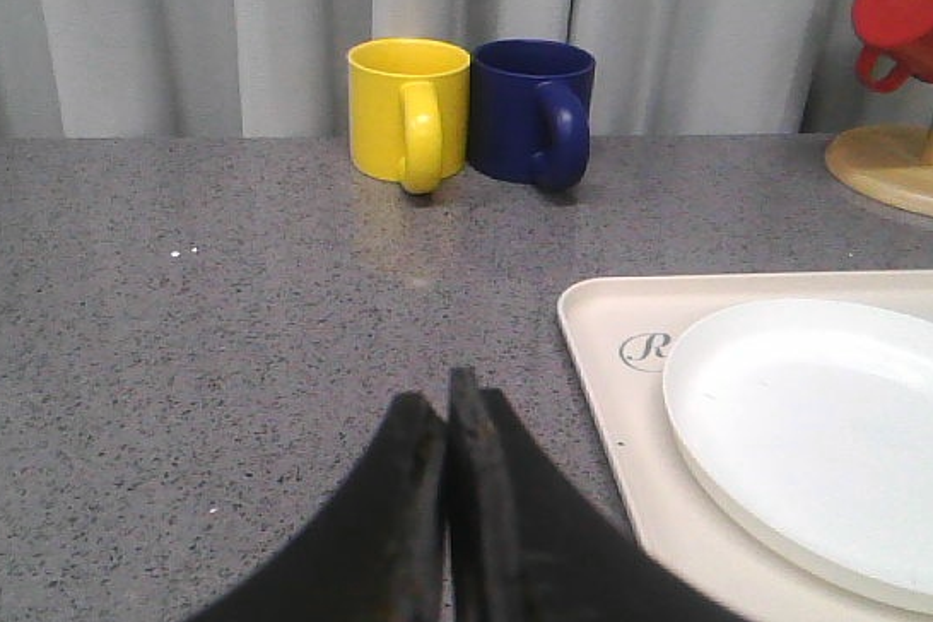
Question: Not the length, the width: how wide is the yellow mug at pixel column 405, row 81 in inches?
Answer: 3 in.

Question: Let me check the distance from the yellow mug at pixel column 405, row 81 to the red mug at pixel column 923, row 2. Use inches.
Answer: 13 in.

